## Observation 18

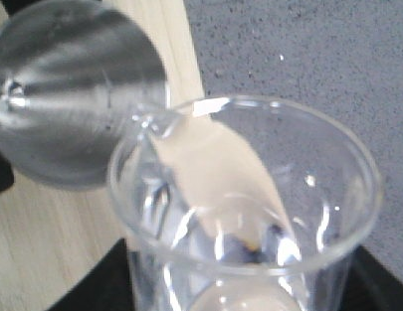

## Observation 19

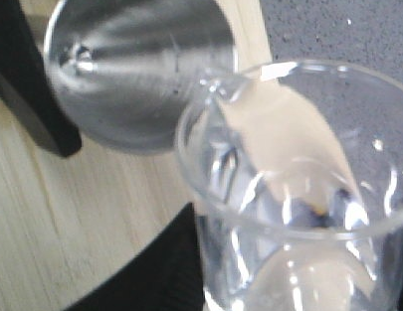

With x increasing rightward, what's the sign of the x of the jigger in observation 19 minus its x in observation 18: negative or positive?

Positive.

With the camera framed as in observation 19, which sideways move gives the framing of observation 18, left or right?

Right.

